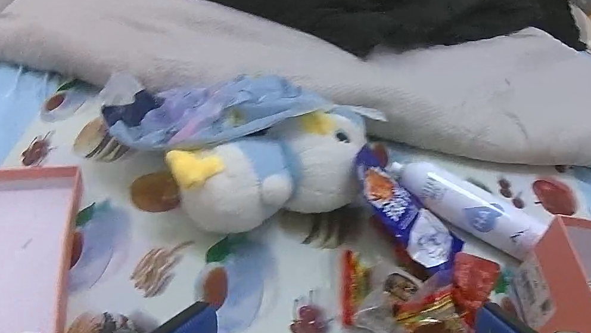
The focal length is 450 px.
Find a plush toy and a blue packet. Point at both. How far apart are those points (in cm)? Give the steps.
Plush toy: pixel (299, 167), depth ≈ 47.2 cm
Blue packet: pixel (412, 224), depth ≈ 49.7 cm
Difference in the image plane ≈ 13.7 cm
Depth difference = 49.7 − 47.2 = 2.5 cm
Total distance = √(difference in the image plane² + depth difference²) = √(13.7² + 2.5²) = 13.9 cm
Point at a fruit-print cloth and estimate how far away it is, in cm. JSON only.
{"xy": [144, 264], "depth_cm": 42.5}
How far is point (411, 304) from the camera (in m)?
0.430
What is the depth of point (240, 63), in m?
0.605
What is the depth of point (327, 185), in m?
0.477
